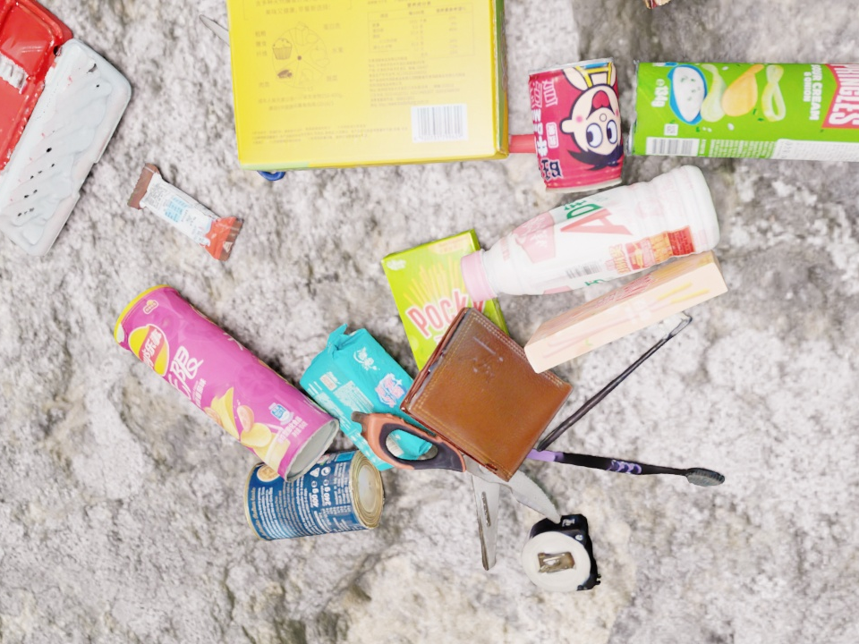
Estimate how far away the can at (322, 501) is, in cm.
77.0
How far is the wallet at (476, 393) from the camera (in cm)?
66.6
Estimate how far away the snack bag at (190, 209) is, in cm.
74.7
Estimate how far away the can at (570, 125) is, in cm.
62.8
